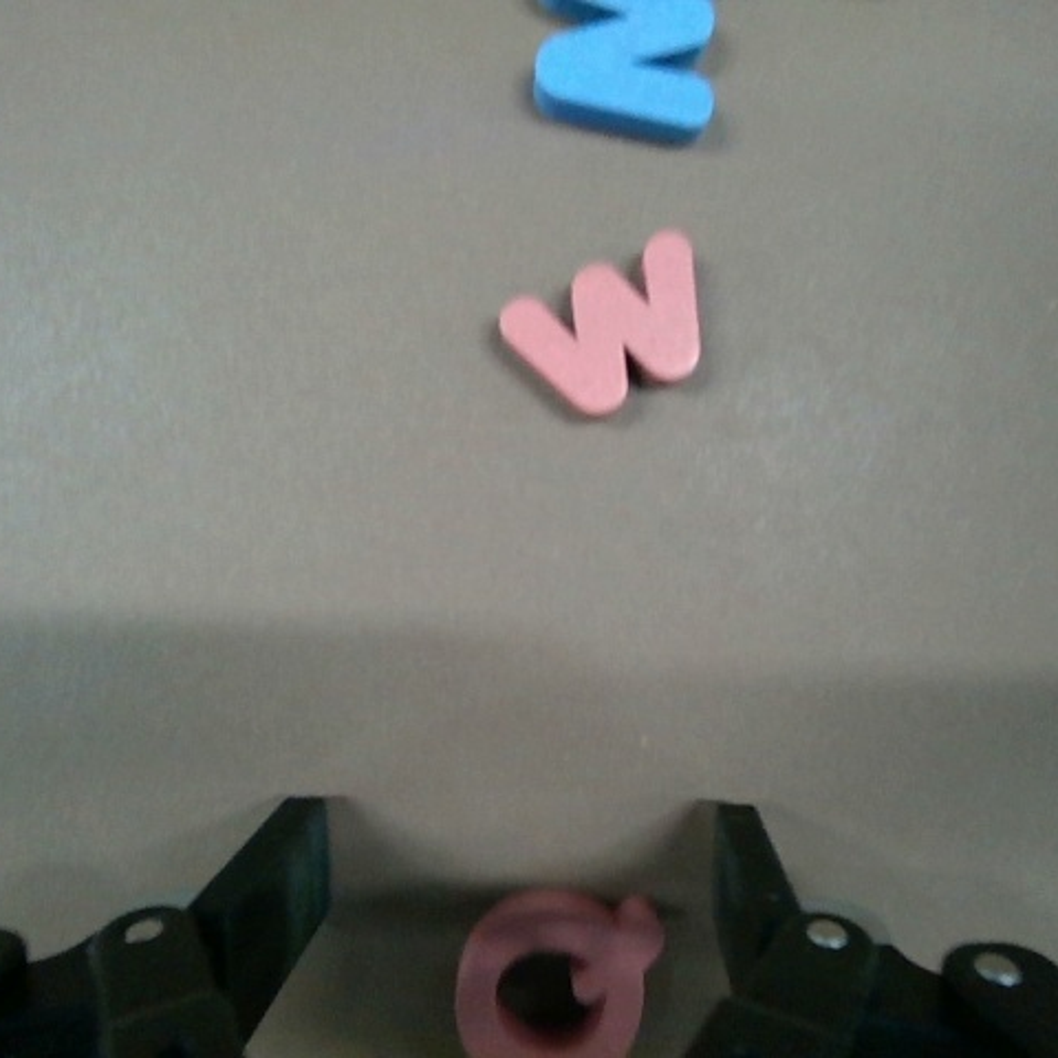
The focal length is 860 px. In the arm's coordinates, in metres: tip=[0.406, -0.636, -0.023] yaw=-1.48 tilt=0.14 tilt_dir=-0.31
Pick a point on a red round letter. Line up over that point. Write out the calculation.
Red round letter: at (558, 984)
Going straight down, the gripper lands at: (521, 861)
Error right in the image ≈ 0.006 m
Error up in the image ≈ -0.013 m
Image right, in the arm's axes = (cos(yaw), sin(yaw)) = (cos(-1.48), sin(-1.48)) = (0.091, -0.996)
Image up, in the arm's axes = (-sin(yaw), cos(yaw)) = (0.996, 0.091)
Move = error right · image right + error up · image up = 0.006 · (0.091, -0.996) + (-0.013) · (0.996, 0.091) = (-0.012, -0.007) m
Target = tip + move = (0.406, -0.636) + (-0.012, -0.007) = (0.394, -0.643) m
Distance to move = √((-0.012)² + (-0.007)²) = 0.014 m
Lined up before moving (within 0.02 m)? 0.014 < 0.02, so yes
